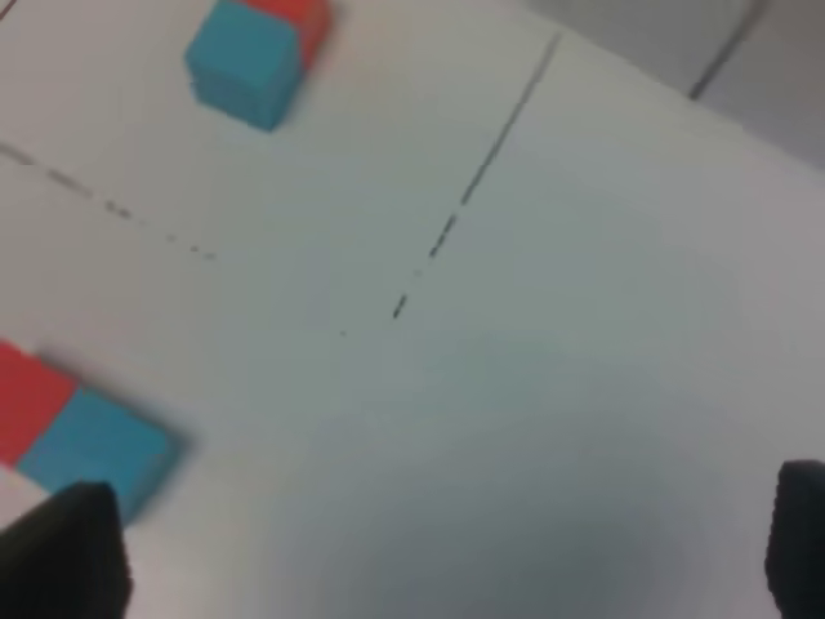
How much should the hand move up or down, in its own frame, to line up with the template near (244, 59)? 3.8 cm up
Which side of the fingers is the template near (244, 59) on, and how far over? 7.5 cm left
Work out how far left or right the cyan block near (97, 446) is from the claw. 12.2 cm left
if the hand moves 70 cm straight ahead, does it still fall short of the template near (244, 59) No
